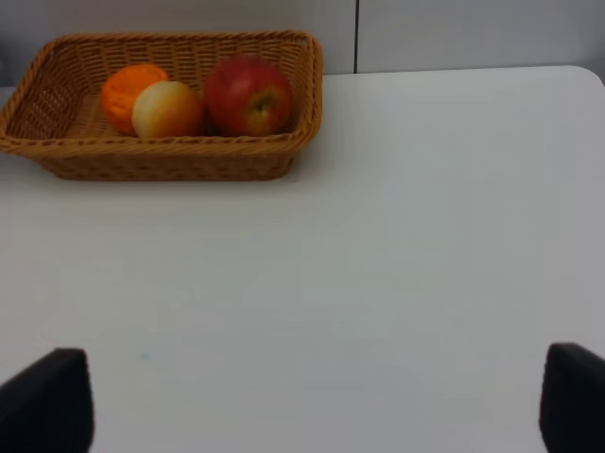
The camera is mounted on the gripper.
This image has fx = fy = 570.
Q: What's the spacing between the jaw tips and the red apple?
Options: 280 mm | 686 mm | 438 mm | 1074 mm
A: 438 mm
